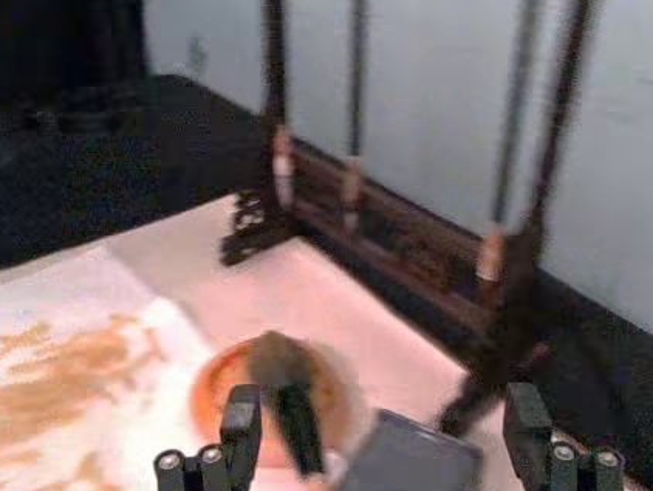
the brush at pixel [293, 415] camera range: 34 cm.
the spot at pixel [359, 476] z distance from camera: 31 cm.
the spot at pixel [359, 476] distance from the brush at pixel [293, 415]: 5 cm.
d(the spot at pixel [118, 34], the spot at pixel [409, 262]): 85 cm.
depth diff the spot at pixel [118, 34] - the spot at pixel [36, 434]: 67 cm.
